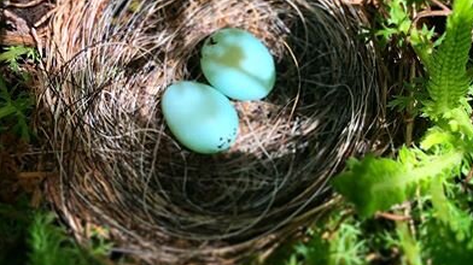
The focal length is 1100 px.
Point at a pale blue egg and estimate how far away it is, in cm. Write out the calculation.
Position in the image: (199, 117)
Opposite edges: (167, 88), (232, 143)
Apparent size = √((232 − 167)² + (143 − 88)²) = 85 px
Physical size ≈ 2.0 cm
Depth = focal length × physical size / apparent size = 1100 × 2.0 / 85 = 25.9 cm
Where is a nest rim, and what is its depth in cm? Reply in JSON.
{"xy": [158, 48], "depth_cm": 27.4}
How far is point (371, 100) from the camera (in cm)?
25.7
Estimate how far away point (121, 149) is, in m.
0.26
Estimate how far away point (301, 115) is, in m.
0.27
